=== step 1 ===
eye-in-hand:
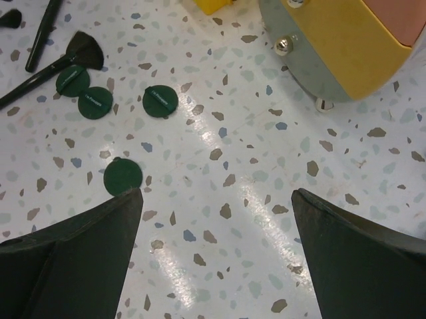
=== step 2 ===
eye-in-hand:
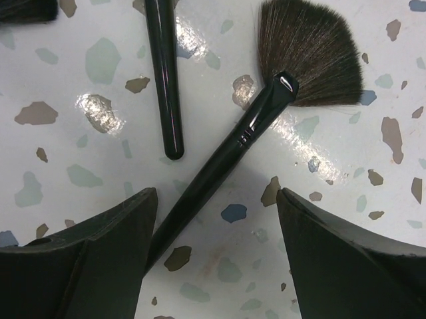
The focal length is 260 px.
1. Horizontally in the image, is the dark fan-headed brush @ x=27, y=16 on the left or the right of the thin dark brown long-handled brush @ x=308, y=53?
Left
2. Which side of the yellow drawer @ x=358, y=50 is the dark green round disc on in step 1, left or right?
Left
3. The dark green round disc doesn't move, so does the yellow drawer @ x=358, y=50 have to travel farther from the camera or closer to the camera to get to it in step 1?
Farther
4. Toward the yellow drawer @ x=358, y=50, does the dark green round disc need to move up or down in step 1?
Up
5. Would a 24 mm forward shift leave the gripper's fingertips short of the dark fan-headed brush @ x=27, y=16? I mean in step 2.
Yep
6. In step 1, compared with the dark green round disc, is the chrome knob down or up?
Up
